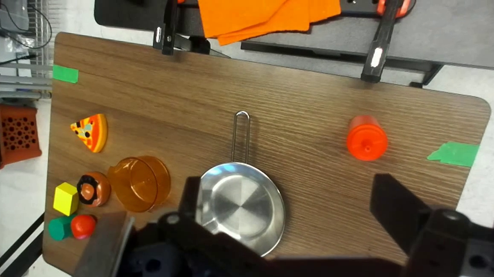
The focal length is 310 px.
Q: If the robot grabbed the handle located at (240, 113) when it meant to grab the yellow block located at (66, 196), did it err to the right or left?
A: right
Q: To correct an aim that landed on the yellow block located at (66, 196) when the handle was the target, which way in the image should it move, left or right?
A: right
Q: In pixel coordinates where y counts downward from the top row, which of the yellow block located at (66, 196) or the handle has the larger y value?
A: the yellow block
